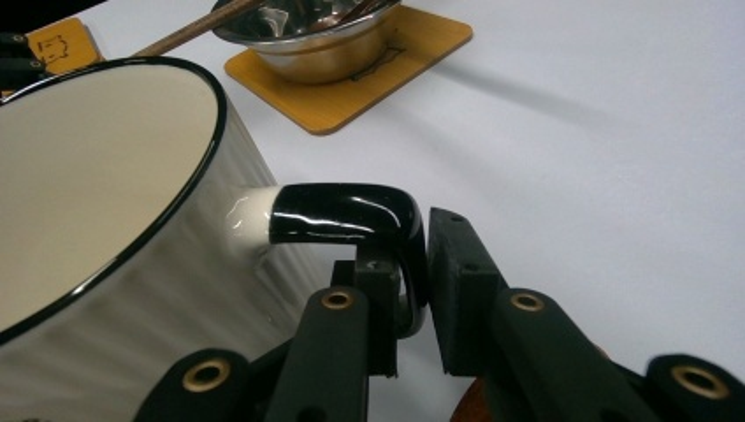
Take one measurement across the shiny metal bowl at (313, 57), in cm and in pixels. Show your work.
True span ≈ 8.8 cm
Edges: (238, 42), (385, 42)
Span in pixels = 385 - 238 = 147 px
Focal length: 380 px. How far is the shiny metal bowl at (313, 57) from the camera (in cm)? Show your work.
Depth = focal length × true span / span in pixels = 380 × 8.8 / 147 = 22.7 cm
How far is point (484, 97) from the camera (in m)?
0.220
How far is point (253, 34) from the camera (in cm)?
26.4
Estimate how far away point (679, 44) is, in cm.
21.9
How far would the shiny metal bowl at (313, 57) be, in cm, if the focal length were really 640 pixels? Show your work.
Depth = focal length × true span / span in pixels = 640 × 8.8 / 147 = 38.3 cm
